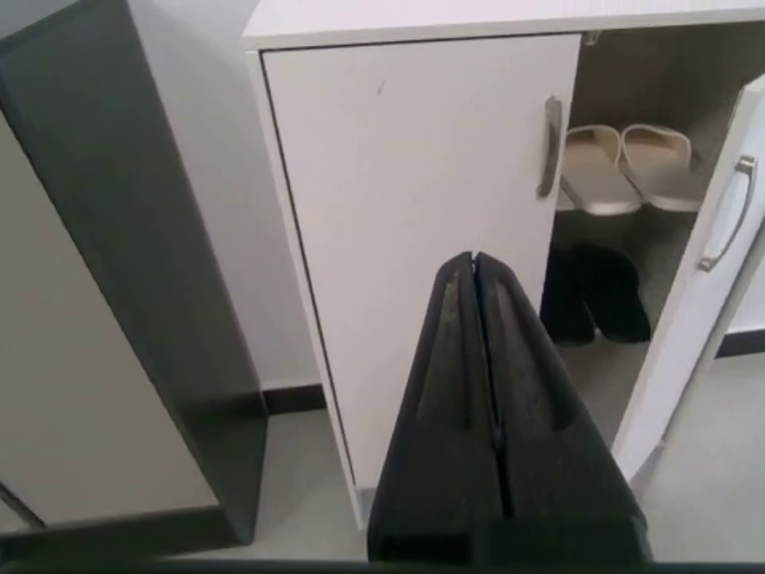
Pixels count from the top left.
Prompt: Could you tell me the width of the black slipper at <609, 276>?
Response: 0.081 m.

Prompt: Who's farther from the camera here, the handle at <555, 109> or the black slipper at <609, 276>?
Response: The black slipper.

